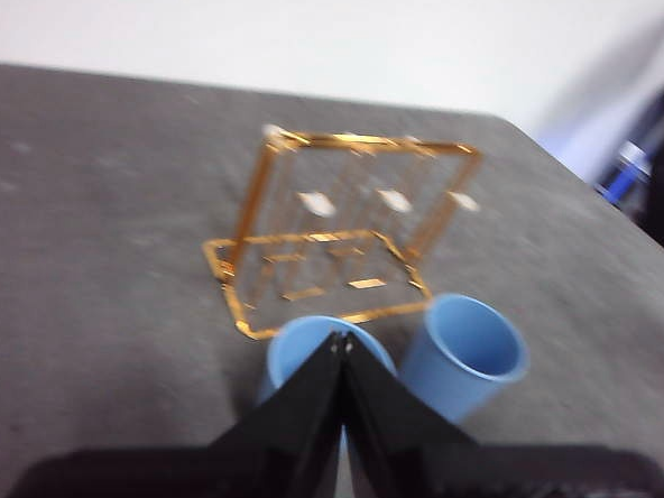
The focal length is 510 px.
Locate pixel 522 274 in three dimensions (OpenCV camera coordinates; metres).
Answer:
(0.255, 0.034, 0.681)

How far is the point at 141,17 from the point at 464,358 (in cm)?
61.7

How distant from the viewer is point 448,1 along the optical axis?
88.9 cm

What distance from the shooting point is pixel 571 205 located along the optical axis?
2.940ft

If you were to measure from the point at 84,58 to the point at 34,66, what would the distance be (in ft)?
0.209

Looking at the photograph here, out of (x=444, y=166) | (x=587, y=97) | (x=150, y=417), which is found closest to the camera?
(x=150, y=417)

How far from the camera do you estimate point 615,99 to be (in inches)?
51.01

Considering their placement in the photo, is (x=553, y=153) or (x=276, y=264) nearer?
(x=276, y=264)

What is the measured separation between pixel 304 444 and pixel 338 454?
0.048 meters

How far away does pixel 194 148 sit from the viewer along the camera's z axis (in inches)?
25.94

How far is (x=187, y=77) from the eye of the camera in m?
0.792

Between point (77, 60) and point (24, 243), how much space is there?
14.41 inches

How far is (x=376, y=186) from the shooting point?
2.404ft

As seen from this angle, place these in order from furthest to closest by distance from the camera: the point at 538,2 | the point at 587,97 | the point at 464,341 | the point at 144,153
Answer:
the point at 587,97
the point at 538,2
the point at 144,153
the point at 464,341

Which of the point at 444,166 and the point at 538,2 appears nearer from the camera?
the point at 444,166

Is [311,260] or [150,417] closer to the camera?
[150,417]

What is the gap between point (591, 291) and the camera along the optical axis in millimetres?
702

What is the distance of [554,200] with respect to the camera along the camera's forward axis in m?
0.894

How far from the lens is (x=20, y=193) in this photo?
50.5 cm

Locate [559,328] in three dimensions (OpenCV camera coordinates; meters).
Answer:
(0.275, 0.096, 0.615)

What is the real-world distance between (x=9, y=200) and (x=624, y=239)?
88.7cm

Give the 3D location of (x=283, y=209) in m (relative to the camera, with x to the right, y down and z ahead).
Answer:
(-0.059, -0.049, 0.620)

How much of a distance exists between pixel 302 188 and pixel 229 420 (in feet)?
1.137
